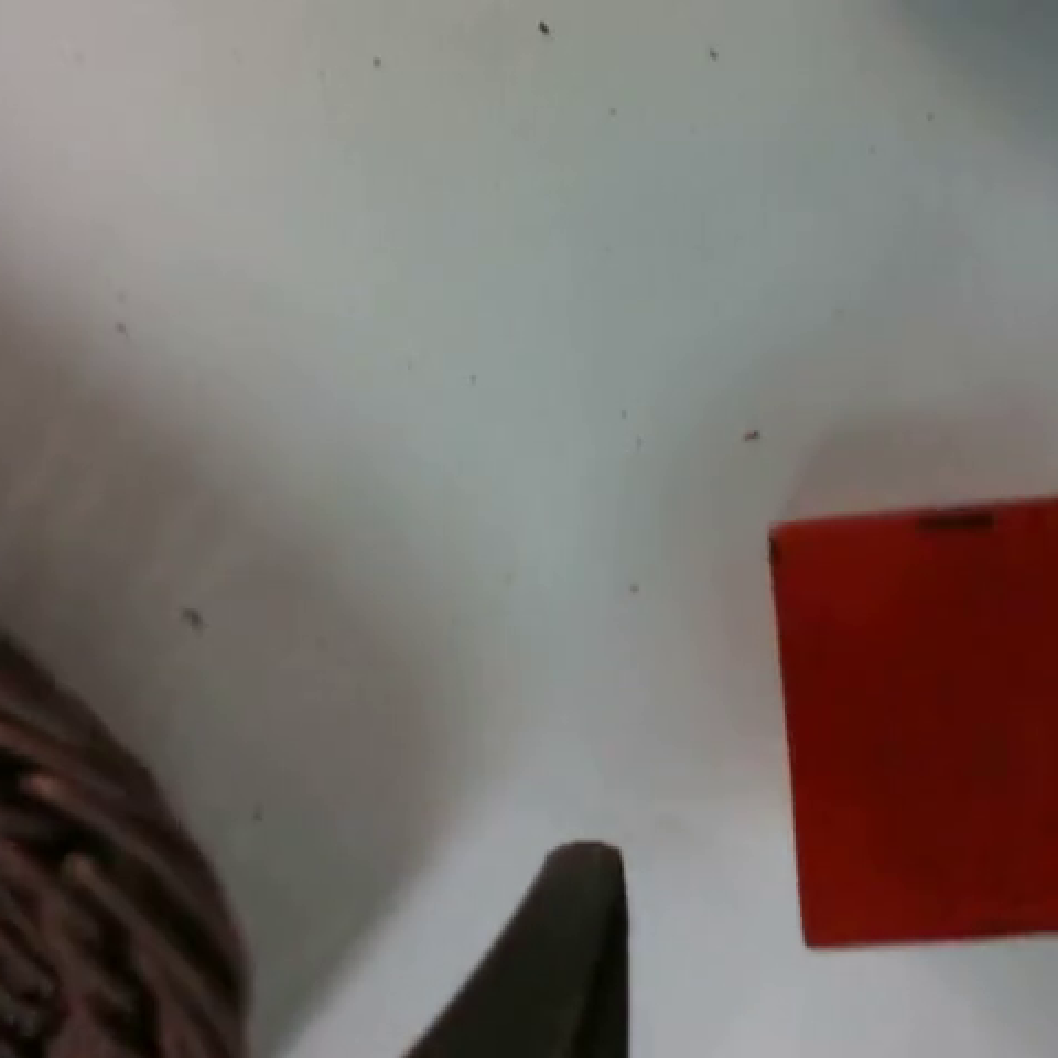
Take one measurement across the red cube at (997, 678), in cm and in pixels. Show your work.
Actual span ≈ 5.1 cm
Opposite edges: (982, 503), (1019, 933)
Span in the image = √((1019 − 982)² + (933 − 503)²) = 432 px
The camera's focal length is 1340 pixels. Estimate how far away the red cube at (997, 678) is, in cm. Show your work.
Distance from the camera = focal length × actual span ÷ span in the image = 1340 × 5.1 ÷ 432 = 15.8 cm
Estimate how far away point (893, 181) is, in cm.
20.5
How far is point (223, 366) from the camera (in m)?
0.210
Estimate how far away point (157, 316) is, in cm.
21.1
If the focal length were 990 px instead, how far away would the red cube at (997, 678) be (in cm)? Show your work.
Distance from the camera = focal length × actual span ÷ span in the image = 990 × 5.1 ÷ 432 = 11.7 cm
